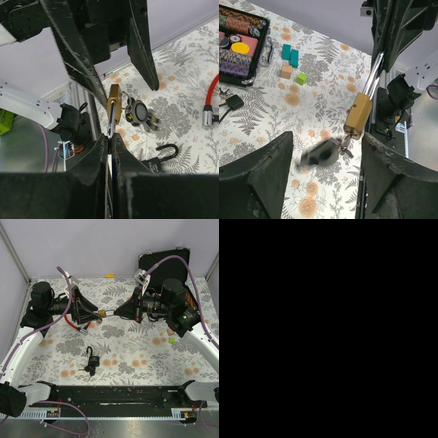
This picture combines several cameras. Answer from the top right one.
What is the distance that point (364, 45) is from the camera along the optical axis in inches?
33.57

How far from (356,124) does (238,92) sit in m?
0.478

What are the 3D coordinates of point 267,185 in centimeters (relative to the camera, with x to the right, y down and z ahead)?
(-2.8, 3.4, 8.8)

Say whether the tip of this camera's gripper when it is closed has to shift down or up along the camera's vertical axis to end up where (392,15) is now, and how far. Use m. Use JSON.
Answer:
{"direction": "up", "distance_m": 0.094}

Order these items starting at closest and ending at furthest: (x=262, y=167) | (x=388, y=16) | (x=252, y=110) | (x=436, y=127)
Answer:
(x=262, y=167)
(x=388, y=16)
(x=252, y=110)
(x=436, y=127)

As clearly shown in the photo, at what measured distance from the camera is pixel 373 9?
208 millimetres

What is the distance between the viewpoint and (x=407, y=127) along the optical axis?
2.180 feet

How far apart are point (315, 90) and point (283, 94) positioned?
0.106 m

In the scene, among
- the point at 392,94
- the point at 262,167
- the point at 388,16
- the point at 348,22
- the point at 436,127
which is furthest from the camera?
the point at 348,22

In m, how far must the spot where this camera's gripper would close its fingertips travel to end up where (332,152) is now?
0.013

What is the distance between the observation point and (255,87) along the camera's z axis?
0.554 m

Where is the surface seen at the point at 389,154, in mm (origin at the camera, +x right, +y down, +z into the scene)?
(31, 23, 98)

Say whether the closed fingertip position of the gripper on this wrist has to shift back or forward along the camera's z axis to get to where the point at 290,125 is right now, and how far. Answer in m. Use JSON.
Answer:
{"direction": "forward", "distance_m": 0.375}

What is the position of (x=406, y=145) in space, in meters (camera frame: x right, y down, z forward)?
(0.248, 0.114, 0.619)

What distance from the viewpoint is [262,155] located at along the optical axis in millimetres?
95

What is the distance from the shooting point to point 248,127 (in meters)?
0.483

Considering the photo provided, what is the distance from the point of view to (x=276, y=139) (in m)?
0.124

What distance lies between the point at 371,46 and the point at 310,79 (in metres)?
0.361

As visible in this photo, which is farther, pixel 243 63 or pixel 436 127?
pixel 436 127

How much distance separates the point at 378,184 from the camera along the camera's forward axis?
9.5cm

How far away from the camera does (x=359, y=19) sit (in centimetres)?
76.8

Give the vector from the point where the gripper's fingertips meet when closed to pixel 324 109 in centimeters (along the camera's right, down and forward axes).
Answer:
(-1.0, -2.1, 44.5)

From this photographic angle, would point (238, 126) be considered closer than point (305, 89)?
Yes

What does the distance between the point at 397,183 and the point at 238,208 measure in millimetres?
54

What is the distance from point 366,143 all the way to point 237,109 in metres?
0.452

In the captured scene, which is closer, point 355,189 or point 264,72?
point 355,189

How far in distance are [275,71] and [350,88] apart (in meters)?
0.256
